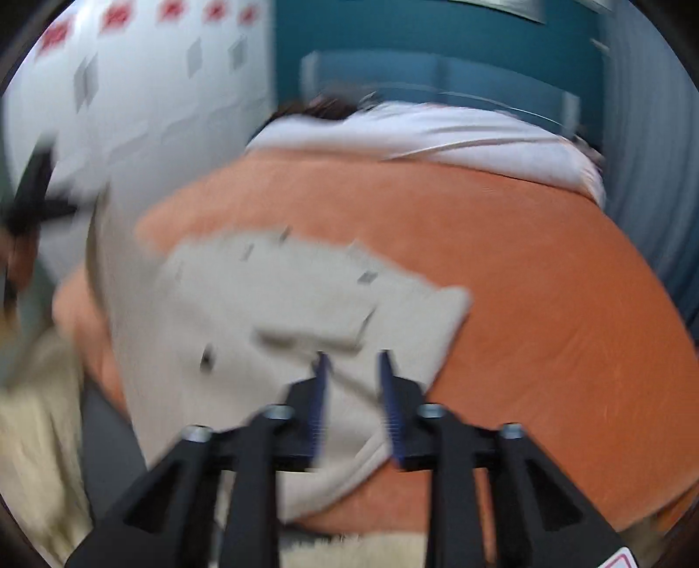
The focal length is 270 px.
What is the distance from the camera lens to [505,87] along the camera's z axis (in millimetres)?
1163

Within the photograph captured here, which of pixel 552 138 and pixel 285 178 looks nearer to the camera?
pixel 285 178

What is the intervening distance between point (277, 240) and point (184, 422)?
1.196 ft

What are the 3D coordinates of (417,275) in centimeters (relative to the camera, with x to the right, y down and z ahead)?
(10.6, -3.1, 42.3)

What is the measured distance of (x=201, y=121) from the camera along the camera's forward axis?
128.3 cm

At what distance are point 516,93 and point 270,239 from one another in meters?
1.864

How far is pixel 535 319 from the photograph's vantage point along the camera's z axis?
35.2 cm

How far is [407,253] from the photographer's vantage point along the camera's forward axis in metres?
0.475

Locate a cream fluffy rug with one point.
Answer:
(35, 437)

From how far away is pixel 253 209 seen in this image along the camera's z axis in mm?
619

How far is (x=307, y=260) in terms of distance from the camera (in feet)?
1.472

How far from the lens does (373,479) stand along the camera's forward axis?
8.54 inches

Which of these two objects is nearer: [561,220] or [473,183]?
[561,220]

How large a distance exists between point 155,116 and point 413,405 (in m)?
1.728

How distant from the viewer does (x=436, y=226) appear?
0.552 meters

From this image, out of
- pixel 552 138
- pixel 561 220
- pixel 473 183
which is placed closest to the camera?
pixel 561 220

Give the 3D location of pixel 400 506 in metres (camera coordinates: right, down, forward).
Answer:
(0.047, 0.199, 0.196)

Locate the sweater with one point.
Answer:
[271,297]

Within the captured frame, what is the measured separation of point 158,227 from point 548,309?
913 mm
